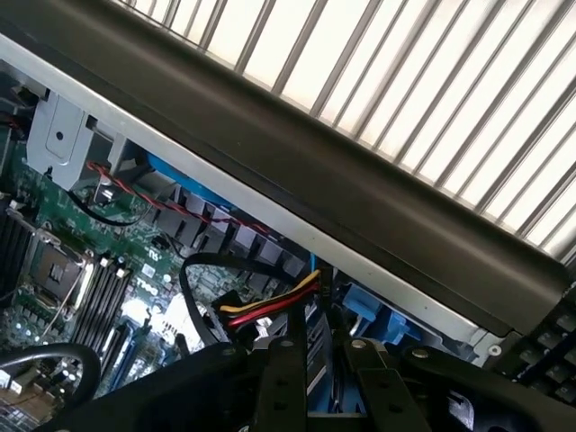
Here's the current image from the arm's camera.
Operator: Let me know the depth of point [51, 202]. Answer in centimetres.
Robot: 37.5 cm
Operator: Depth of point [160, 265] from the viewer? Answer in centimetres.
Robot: 36.2 cm
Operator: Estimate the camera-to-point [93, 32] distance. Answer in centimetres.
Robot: 15.7 cm
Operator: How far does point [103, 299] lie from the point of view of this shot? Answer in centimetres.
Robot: 38.7 cm
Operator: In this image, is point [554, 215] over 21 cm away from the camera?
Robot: Yes
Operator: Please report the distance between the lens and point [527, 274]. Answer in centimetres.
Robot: 14.2 cm
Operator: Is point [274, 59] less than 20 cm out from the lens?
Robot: No
